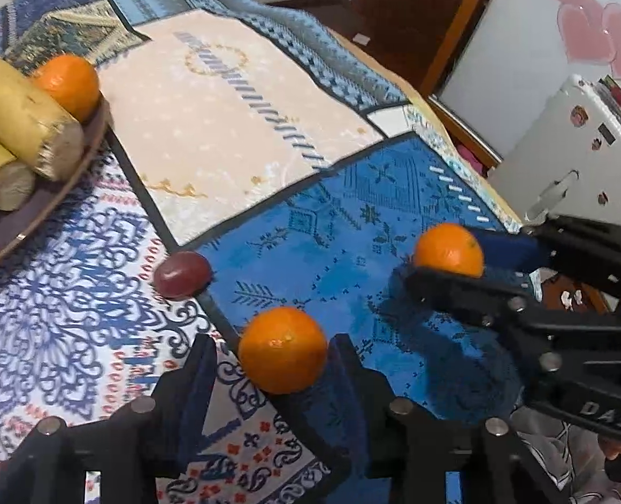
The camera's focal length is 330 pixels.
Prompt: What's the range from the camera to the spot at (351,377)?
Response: ~9.2 centimeters

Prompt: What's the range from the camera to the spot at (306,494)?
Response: ~11.1 centimeters

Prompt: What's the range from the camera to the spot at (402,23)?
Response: ~153.0 centimeters

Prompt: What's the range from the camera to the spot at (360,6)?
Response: ~163.1 centimeters

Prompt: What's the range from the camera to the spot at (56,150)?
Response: ~12.1 centimeters

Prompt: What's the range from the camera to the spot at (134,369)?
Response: ~12.3 centimeters

